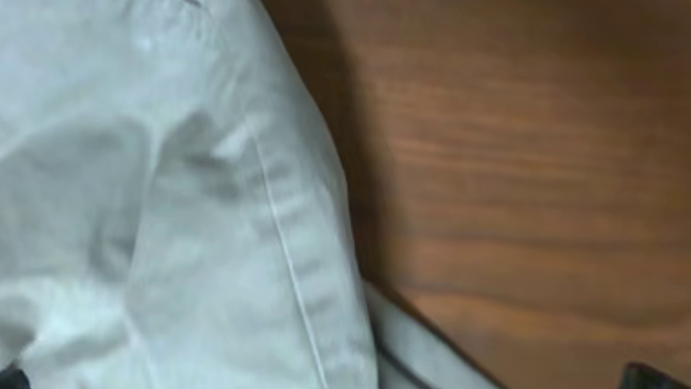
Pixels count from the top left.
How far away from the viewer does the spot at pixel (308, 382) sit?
9.9 in.

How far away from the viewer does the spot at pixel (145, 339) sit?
10.0 in.

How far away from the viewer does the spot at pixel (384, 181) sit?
10.3 in.

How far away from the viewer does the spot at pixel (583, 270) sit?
10.8 in.

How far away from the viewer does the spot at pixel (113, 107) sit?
9.8 in.

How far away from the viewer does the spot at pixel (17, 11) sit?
9.6 in.

